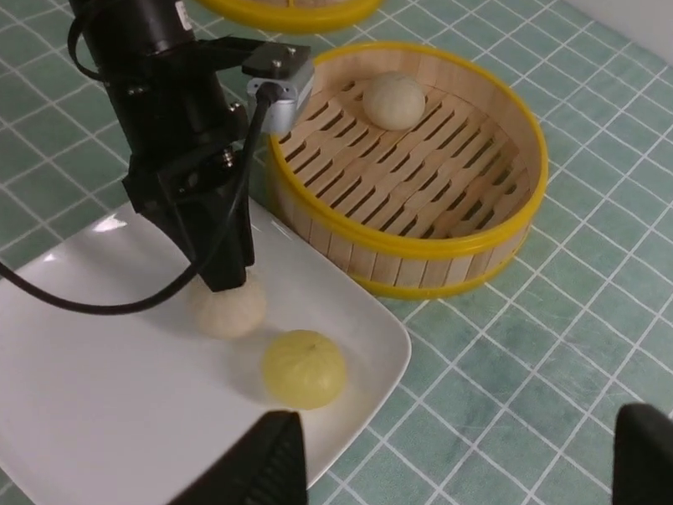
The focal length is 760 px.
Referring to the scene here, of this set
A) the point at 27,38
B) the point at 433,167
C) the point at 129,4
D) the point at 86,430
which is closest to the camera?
the point at 129,4

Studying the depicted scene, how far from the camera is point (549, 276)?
610 mm

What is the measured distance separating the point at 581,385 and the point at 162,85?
1.166ft

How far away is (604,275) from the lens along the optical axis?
24.30 inches

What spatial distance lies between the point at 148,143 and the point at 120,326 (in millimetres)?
161

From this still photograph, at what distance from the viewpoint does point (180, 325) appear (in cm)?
54.6

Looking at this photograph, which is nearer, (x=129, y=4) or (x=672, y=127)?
(x=129, y=4)

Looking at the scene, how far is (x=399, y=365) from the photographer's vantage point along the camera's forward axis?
52.0 cm

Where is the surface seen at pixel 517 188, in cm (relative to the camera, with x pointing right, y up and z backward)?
(14.9, 5.3, -61.5)

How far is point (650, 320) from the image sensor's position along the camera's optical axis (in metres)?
0.592

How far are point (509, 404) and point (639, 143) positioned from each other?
0.337 metres

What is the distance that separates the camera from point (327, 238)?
562 mm

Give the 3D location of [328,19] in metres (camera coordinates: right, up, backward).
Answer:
(-0.007, 0.229, -0.759)

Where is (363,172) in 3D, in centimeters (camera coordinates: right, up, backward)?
(2.2, 6.5, -62.5)

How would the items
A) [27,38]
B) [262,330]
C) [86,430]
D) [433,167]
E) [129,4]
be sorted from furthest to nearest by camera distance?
[27,38], [433,167], [262,330], [86,430], [129,4]

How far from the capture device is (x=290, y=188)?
1.847 ft

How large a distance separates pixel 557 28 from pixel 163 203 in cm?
56.4

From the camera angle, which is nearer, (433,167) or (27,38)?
(433,167)

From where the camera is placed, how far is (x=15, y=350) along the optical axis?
1.724 ft

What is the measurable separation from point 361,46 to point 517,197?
0.191m

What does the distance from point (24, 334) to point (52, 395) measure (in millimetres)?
51

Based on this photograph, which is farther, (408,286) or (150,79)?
(408,286)

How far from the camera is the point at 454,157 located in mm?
648
